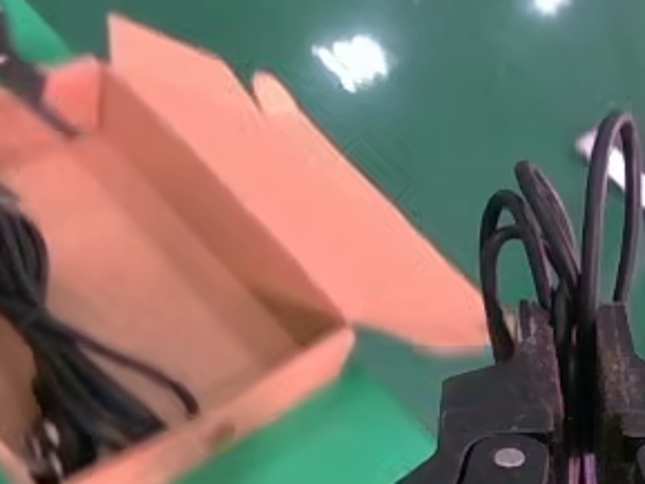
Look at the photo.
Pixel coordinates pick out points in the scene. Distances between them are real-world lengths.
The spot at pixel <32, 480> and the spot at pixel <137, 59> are 11.7 inches apart.
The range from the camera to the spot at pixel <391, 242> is 28.2 inches.
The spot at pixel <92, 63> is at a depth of 24.4 inches.
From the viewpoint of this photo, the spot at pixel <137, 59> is 26.3 inches away.
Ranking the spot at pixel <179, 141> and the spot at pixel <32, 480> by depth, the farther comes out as the spot at pixel <179, 141>.
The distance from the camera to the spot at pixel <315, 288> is 22.2 inches.
